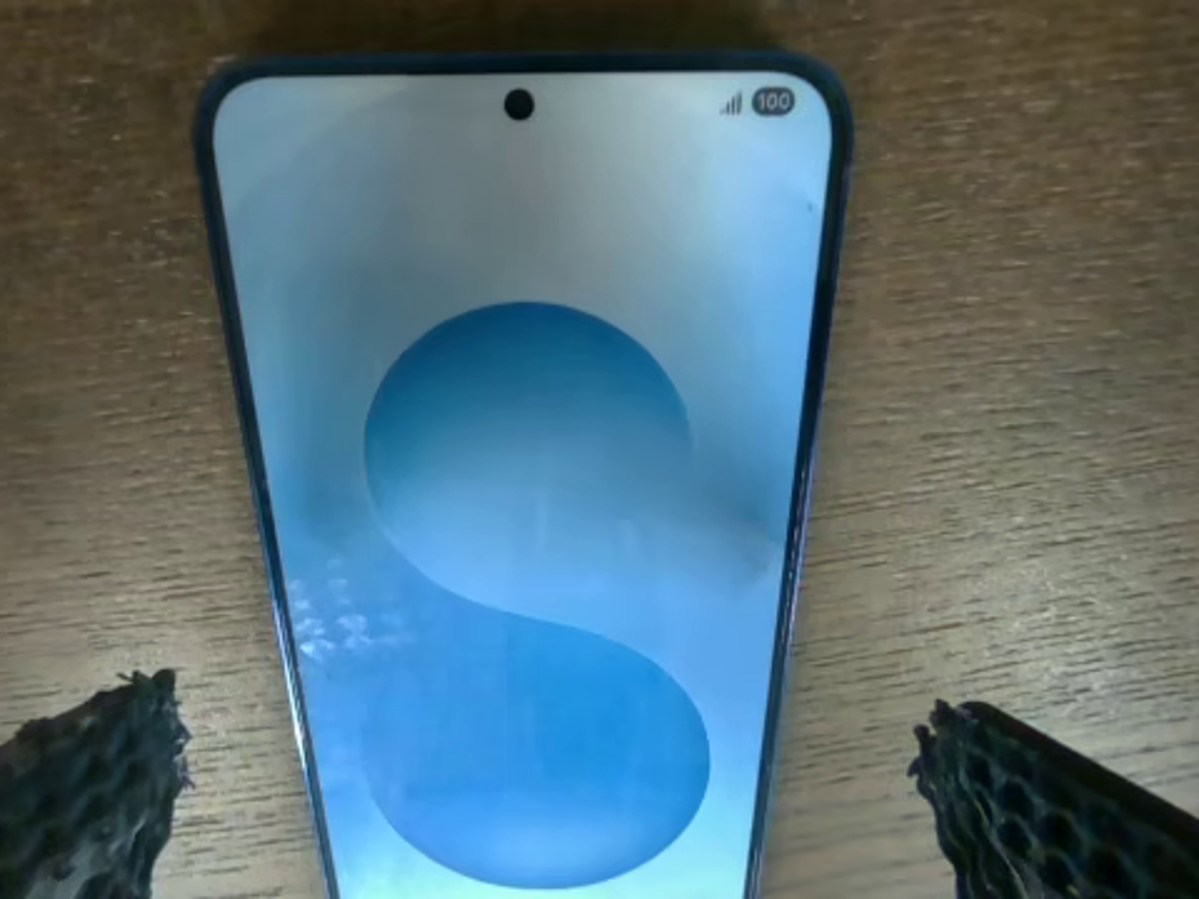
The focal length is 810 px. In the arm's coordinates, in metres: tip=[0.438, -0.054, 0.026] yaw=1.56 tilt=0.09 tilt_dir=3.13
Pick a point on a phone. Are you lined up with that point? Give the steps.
Phone: pixel (525, 233)
Spot straight below the gripper: (561, 615)
Offset right in the picture ≈ -0.005 m
Offset up in the picture ≈ 0.055 m
Picture right, in the arm's axes = (cos(yaw), sin(yaw)) = (cos(1.56), sin(1.56)) = (0.011, 1.000)
Picture up, in the arm's axes = (-sin(yaw), cos(yaw)) = (-1.000, 0.011)
Move = offset right · picture right + offset up · picture up = -0.005 · (0.011, 1.000) + 0.055 · (-1.000, 0.011) = (-0.055, -0.004) m
Goal = tip + move = (0.438, -0.054) + (-0.055, -0.004) = (0.383, -0.058) m
Length of the move = √((-0.055)² + (-0.004)²) = 0.055 m
Lined up (within 0.02 m)? 0.055 ≥ 0.02, so no
